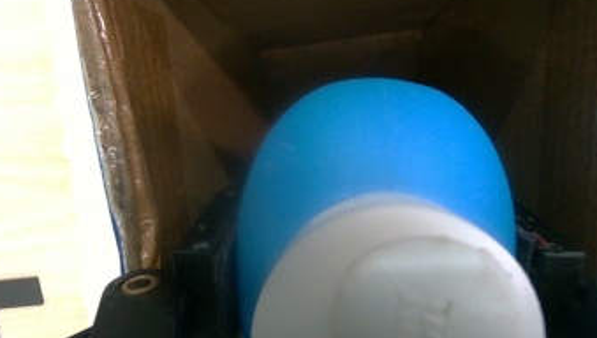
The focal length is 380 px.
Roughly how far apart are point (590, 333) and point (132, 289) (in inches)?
3.17

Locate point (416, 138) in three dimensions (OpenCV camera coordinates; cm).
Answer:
(2.2, -0.6, 7.1)

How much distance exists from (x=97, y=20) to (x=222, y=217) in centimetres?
4.5

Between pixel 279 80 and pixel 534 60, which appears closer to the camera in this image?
pixel 534 60

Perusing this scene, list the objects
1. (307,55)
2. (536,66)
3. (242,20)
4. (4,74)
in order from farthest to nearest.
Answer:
(4,74) > (307,55) > (242,20) > (536,66)

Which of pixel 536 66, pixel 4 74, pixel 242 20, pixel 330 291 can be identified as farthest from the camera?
pixel 4 74

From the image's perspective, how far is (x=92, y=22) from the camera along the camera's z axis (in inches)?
2.73

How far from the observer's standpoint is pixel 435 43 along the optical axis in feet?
0.604

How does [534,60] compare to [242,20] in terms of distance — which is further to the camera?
[242,20]

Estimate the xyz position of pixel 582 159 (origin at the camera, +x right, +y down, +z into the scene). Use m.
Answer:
(0.062, -0.002, 0.079)

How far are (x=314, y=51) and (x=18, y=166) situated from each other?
0.215 meters

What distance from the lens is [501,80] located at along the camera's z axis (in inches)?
4.55

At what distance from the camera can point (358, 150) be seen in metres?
0.070

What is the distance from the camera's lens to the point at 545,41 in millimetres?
91

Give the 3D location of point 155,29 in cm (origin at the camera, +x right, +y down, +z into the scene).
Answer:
(-3.3, -3.2, 9.1)

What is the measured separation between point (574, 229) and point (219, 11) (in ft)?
0.372

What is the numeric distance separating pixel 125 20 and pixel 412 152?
0.201ft

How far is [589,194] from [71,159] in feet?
0.923

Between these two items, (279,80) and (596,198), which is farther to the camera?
(279,80)

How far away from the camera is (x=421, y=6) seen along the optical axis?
166mm

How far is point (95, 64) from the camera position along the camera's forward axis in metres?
0.071

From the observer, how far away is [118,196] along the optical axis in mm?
77

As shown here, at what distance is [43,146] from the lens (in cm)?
26.6
